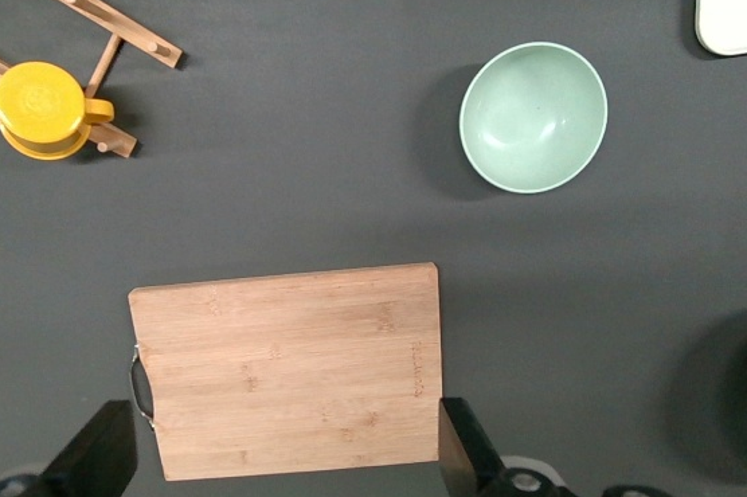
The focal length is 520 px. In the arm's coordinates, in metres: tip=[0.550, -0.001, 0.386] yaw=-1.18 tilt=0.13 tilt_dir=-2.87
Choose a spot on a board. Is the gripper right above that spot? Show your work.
Board: pixel (292, 366)
Going straight down, the gripper lands at: (316, 215)
Gap right in the image ~ -0.031 m
Gap up in the image ~ -0.167 m
Image right, in the arm's axes = (cos(yaw), sin(yaw)) = (cos(-1.18), sin(-1.18)) = (0.381, -0.925)
Image up, in the arm's axes = (-sin(yaw), cos(yaw)) = (0.925, 0.381)
Move = gap right * image right + gap up * image up = -0.031 * (0.381, -0.925) + (-0.167) * (0.925, 0.381) = (-0.166, -0.035) m
New position = tip + move = (0.550, -0.001) + (-0.166, -0.035) = (0.384, -0.036) m
Distance to move = sqrt((-0.166)**2 + (-0.035)**2) = 0.170 m
Lined up (within 0.02 m)? 0.170 >= 0.02, so no
